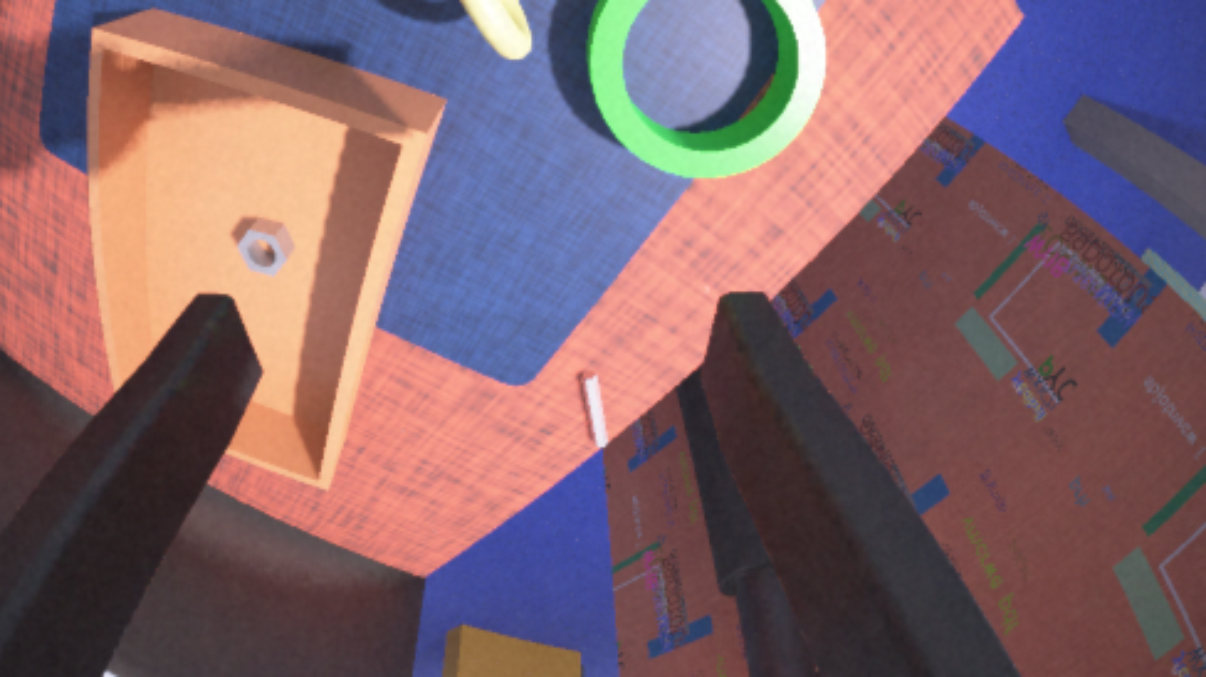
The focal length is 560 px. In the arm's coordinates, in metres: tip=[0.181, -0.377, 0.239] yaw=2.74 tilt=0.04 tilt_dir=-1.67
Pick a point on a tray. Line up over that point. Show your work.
Tray: at (231, 176)
Spot straight below the gripper: (513, 96)
Offset right in the image ≈ -0.148 m
Offset up in the image ≈ -0.032 m
Image right, in the arm's axes = (cos(yaw), sin(yaw)) = (cos(2.74), sin(2.74)) = (-0.920, 0.391)
Image up, in the arm's axes = (-sin(yaw), cos(yaw)) = (-0.391, -0.920)
Move = offset right × image right + offset up × image up = -0.148 × (-0.920, 0.391) + (-0.032) × (-0.391, -0.920) = (0.149, -0.028) m
Target = tip + move = (0.181, -0.377) + (0.149, -0.028) = (0.330, -0.405) m
Length of the move = √(0.149² + (-0.028)²) = 0.152 m
Lined up before the move (within 0.02 m)? 0.152 ≥ 0.02, so no
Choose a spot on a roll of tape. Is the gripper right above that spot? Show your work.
Roll of tape: at (779, 97)
Spot straight below the gripper: (513, 96)
Offset right in the image ≈ 0.117 m
Offset up in the image ≈ 0.008 m
Image right, in the arm's axes = (cos(yaw), sin(yaw)) = (cos(2.74), sin(2.74)) = (-0.920, 0.391)
Image up, in the arm's axes = (-sin(yaw), cos(yaw)) = (-0.391, -0.920)
Move = offset right × image right + offset up × image up = 0.117 × (-0.920, 0.391) + 0.008 × (-0.391, -0.920) = (-0.111, 0.038) m
Target = tip + move = (0.181, -0.377) + (-0.111, 0.038) = (0.070, -0.339) m
Length of the move = √((-0.111)² + 0.038²) = 0.117 m
Lined up (within 0.02 m)? 0.117 ≥ 0.02, so no
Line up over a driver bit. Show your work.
Driver bit: at (594, 408)
Spot straight below the gripper: (513, 96)
Offset right in the image ≈ 0.044 m
Offset up in the image ≈ -0.188 m
Image right, in the arm's axes = (cos(yaw), sin(yaw)) = (cos(2.74), sin(2.74)) = (-0.920, 0.391)
Image up, in the arm's axes = (-sin(yaw), cos(yaw)) = (-0.391, -0.920)
Move = offset right × image right + offset up × image up = 0.044 × (-0.920, 0.391) + (-0.188) × (-0.391, -0.920) = (0.033, 0.190) m
Target = tip + move = (0.181, -0.377) + (0.033, 0.190) = (0.214, -0.187) m
Length of the move = √(0.033² + 0.190²) = 0.193 m
Lined up before the move (within 0.02 m)? 0.193 ≥ 0.02, so no
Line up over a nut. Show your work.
Nut: at (258, 253)
Spot straight below the gripper: (513, 96)
Offset right in the image ≈ -0.140 m
Offset up in the image ≈ -0.076 m
Image right, in the arm's axes = (cos(yaw), sin(yaw)) = (cos(2.74), sin(2.74)) = (-0.920, 0.391)
Image up, in the arm's axes = (-sin(yaw), cos(yaw)) = (-0.391, -0.920)
Move = offset right × image right + offset up × image up = -0.140 × (-0.920, 0.391) + (-0.076) × (-0.391, -0.920) = (0.159, 0.015) m
Target = tip + move = (0.181, -0.377) + (0.159, 0.015) = (0.340, -0.362) m
Length of the move = √(0.159² + 0.015²) = 0.160 m
Lined up before the move (within 0.02 m)? 0.160 ≥ 0.02, so no
